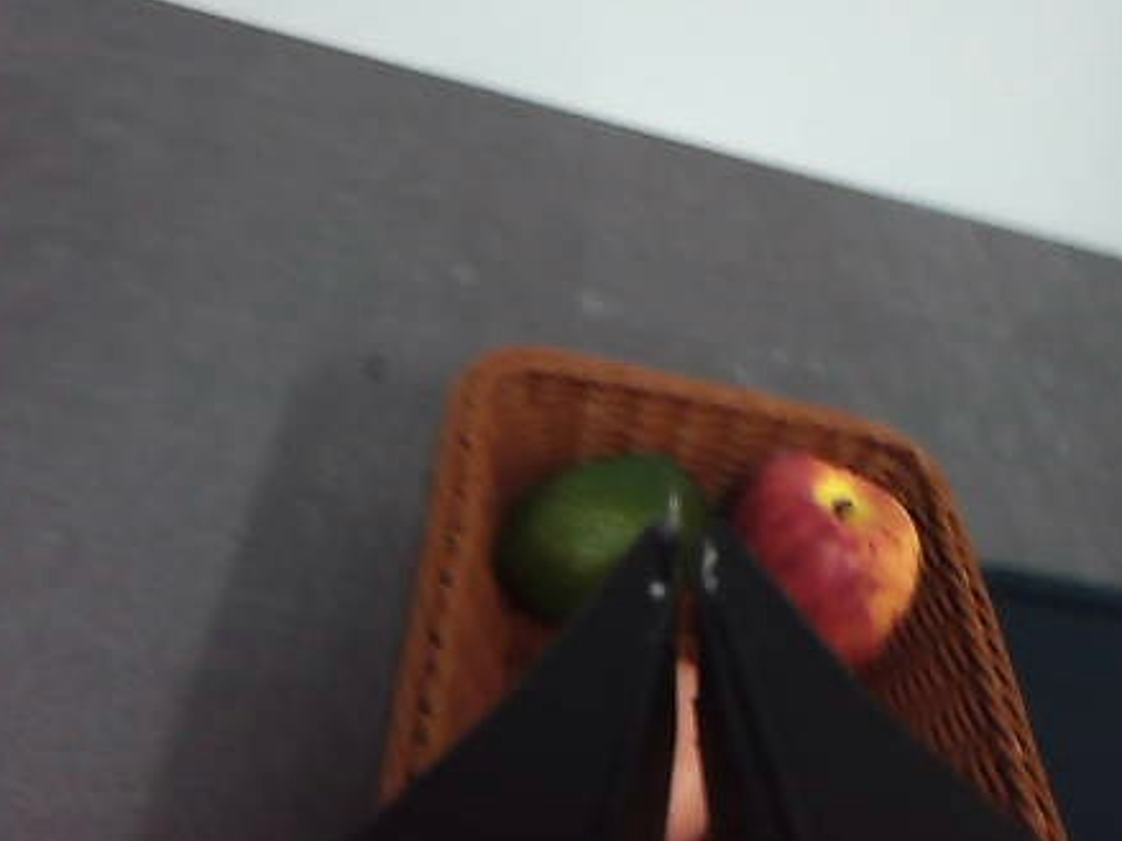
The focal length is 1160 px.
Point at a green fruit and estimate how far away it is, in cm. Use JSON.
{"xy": [591, 530], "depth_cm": 38.3}
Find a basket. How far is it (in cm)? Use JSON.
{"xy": [489, 540], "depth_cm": 39.2}
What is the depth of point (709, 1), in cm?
71.1
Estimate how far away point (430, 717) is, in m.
0.310
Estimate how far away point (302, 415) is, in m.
0.468
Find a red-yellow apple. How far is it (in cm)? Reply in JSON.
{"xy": [831, 545], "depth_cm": 38.7}
